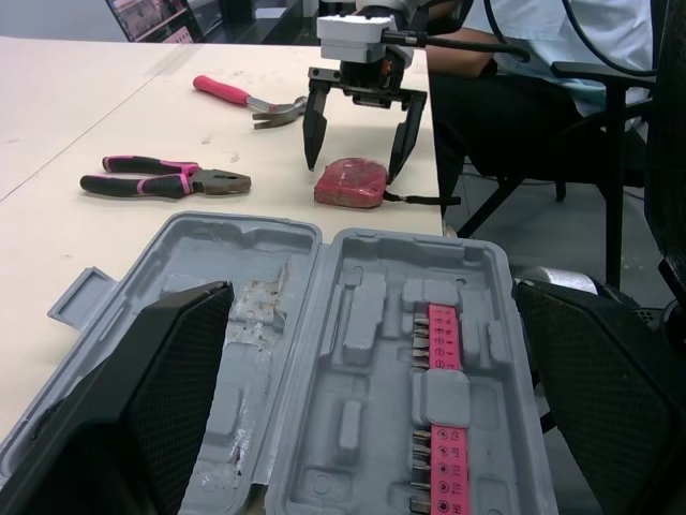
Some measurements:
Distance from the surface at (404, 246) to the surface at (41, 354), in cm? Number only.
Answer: 24.0
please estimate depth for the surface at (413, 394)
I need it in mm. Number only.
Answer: 216
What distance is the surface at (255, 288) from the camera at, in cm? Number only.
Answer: 27.9
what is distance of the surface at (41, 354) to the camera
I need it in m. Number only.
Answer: 0.255
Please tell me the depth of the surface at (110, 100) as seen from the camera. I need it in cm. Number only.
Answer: 54.5
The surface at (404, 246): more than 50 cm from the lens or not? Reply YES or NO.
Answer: NO
